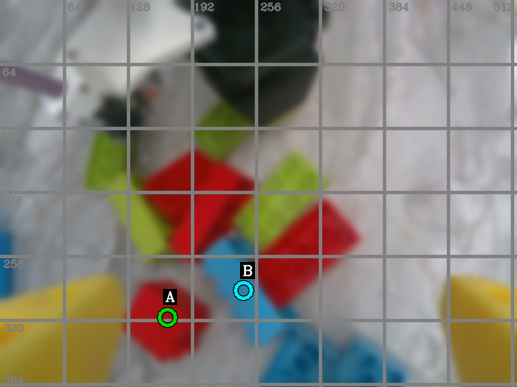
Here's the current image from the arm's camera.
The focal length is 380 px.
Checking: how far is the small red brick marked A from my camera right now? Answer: approx. 9.0 inches
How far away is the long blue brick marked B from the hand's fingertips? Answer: approx. 5.3 inches
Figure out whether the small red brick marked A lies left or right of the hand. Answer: left
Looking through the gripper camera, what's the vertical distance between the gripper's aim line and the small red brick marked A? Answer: down: 4.6 inches
